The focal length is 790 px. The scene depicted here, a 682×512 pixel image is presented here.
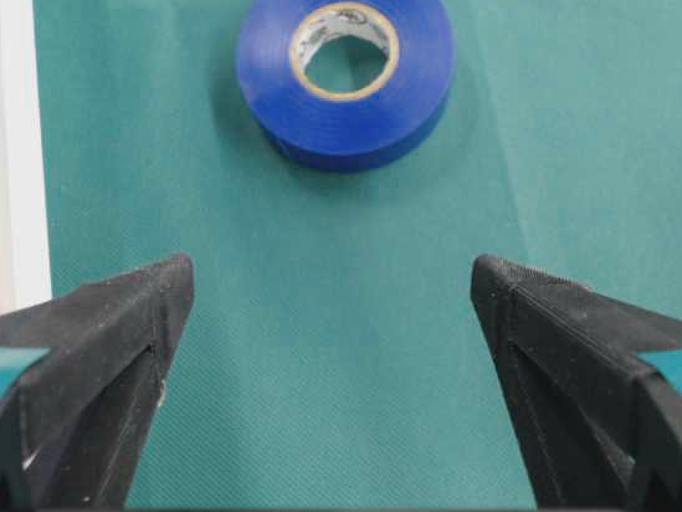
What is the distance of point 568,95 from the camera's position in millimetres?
273

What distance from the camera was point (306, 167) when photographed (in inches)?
10.70

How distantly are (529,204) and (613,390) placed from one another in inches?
6.85

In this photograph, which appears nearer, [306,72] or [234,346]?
[234,346]

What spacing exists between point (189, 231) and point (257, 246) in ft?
0.080

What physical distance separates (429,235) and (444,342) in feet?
0.117

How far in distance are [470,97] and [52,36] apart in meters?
0.156

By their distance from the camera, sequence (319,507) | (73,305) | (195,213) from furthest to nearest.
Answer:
(195,213) → (319,507) → (73,305)

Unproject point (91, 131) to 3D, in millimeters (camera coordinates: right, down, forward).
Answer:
(-90, -45, 280)

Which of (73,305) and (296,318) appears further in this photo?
(296,318)

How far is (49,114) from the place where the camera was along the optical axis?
0.282m

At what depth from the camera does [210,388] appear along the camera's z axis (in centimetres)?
25.3

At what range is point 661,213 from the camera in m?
0.260

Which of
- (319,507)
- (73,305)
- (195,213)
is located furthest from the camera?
(195,213)

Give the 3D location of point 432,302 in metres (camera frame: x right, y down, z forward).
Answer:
(0.030, 0.015, 0.257)

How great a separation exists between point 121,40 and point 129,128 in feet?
0.120

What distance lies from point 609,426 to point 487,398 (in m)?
0.153

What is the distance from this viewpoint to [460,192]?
0.873ft

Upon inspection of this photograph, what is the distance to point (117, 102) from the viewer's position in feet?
0.927

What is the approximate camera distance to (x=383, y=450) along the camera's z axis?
0.804 feet

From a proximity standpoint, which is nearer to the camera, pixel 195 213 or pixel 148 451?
pixel 148 451

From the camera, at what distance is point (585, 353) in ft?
0.341

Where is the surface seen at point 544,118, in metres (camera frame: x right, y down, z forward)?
(0.069, -0.047, 0.271)
